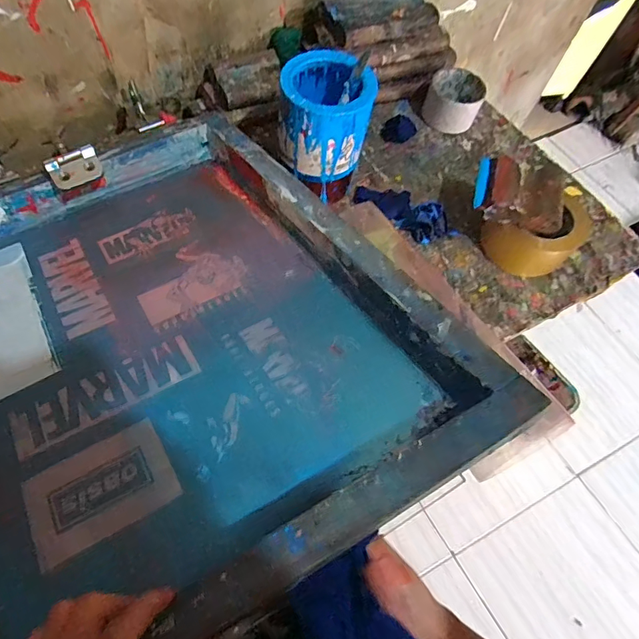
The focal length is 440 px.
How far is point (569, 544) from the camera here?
3.526 feet

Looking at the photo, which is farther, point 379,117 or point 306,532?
point 379,117

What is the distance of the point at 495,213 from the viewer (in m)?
0.57

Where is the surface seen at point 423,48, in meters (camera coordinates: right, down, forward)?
(0.146, -0.396, 0.736)

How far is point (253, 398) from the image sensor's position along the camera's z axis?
369mm

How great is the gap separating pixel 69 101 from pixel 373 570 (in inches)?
27.23

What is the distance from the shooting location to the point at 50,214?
1.771 feet

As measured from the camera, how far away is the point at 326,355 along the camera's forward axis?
40.0 cm

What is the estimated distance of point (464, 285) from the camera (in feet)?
1.95

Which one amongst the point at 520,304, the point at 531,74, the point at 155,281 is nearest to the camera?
the point at 155,281

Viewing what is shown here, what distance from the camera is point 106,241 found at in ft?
1.67

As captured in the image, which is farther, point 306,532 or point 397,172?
point 397,172

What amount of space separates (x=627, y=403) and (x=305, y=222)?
4.063 ft

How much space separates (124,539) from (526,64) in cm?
129.3

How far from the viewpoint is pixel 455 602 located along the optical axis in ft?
3.06

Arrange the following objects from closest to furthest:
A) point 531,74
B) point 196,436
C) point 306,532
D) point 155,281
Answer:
1. point 306,532
2. point 196,436
3. point 155,281
4. point 531,74

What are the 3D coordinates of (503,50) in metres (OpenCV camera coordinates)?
(0.377, -0.558, 1.066)

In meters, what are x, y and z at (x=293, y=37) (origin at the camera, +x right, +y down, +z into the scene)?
(-0.049, -0.428, 0.738)

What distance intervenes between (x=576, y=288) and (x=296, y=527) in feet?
1.69

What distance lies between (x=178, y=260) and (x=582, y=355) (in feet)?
4.18

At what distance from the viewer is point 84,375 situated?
1.253ft

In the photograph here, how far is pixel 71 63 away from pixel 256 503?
61.1 centimetres

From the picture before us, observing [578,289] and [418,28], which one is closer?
[578,289]
